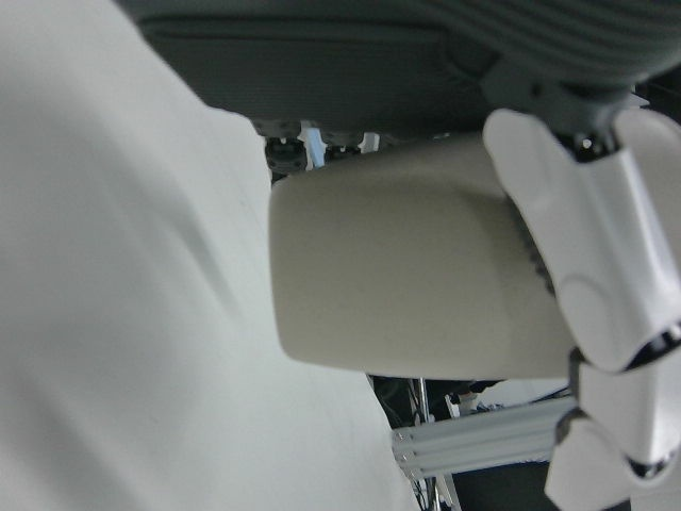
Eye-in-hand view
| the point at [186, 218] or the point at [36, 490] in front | the point at [36, 490] |
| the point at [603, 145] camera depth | 74 mm |
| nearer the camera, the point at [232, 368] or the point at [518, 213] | the point at [518, 213] |
